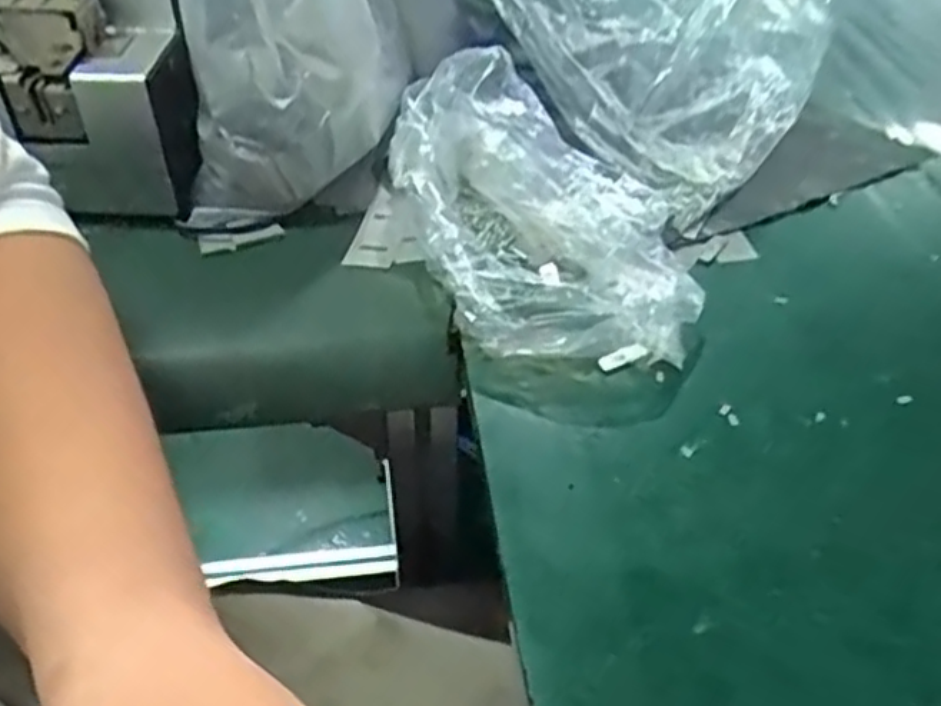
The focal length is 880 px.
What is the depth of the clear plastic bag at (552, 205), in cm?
42.8
